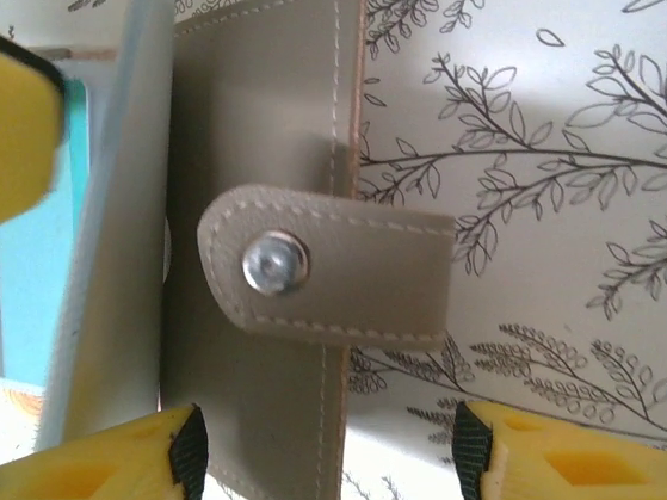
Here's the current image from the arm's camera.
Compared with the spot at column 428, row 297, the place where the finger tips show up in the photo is lower.
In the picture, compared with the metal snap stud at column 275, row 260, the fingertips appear lower.
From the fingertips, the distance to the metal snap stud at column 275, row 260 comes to 4.3 cm.
